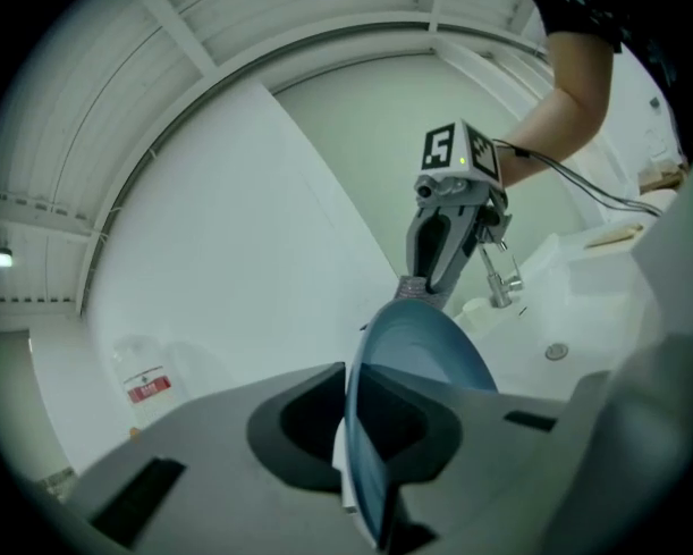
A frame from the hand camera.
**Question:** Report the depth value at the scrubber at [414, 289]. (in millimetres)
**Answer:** approx. 176 mm

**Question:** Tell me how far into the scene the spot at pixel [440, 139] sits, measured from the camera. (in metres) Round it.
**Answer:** approx. 0.15 m

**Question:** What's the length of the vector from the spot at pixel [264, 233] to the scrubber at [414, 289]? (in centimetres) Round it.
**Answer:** approx. 56 cm

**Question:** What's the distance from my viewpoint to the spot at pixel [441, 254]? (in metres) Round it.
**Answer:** approx. 0.17 m

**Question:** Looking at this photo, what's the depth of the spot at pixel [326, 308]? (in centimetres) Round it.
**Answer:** approx. 52 cm

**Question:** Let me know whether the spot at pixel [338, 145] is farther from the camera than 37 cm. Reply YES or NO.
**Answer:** YES

